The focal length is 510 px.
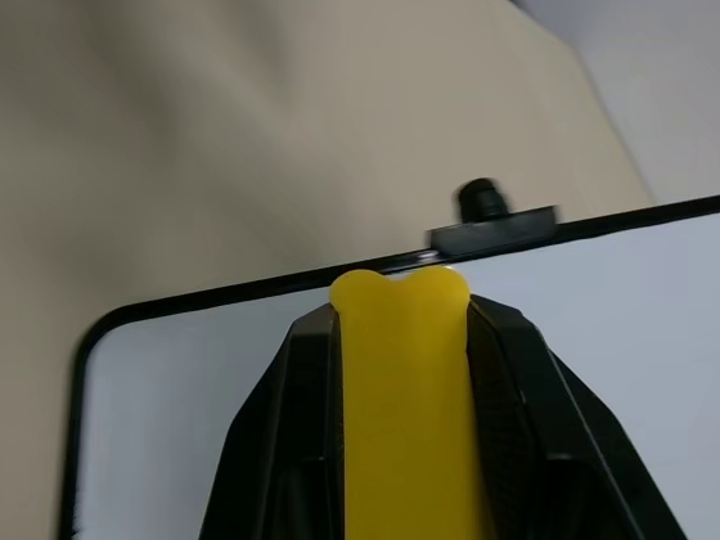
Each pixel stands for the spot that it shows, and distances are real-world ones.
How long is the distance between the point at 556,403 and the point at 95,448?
0.277 ft

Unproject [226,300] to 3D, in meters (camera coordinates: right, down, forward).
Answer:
(-0.030, 0.007, 0.113)

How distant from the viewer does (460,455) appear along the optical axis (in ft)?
0.267

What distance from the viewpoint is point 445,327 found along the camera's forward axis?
0.095 metres

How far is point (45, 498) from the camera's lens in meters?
0.104

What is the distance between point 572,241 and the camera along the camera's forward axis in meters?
0.117

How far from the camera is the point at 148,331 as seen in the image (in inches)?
4.25

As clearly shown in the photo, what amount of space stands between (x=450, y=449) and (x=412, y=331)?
0.072ft

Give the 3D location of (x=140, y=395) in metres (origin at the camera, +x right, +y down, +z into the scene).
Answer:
(-0.044, 0.025, 0.101)

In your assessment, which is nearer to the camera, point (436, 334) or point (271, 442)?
point (271, 442)

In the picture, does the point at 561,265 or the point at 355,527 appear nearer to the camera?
the point at 355,527

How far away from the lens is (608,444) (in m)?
0.064

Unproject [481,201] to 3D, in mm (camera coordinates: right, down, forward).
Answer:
(29, -16, 122)

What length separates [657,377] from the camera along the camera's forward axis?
0.101 m

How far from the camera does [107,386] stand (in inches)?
4.02

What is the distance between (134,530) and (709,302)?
0.405 ft

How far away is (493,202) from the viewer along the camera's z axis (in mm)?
121

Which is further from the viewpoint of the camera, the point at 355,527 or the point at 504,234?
the point at 504,234

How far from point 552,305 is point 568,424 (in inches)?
1.87

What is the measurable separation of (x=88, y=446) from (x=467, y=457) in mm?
72
